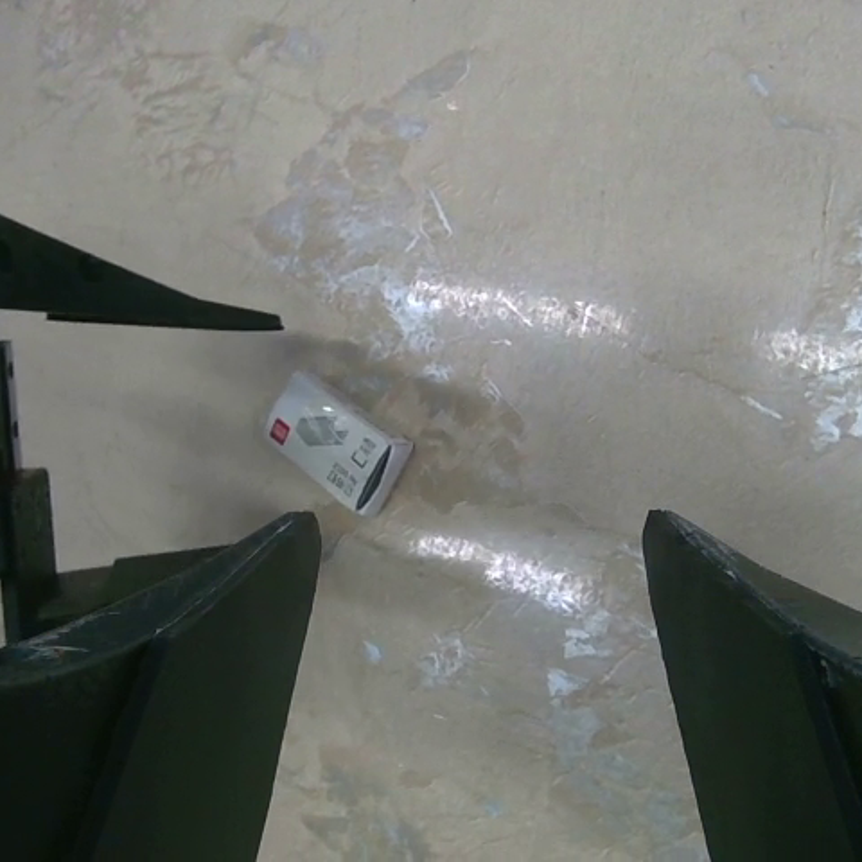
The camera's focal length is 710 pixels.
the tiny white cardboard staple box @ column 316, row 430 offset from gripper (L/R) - 6.2 cm left.
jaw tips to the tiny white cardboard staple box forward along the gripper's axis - 9.1 cm.
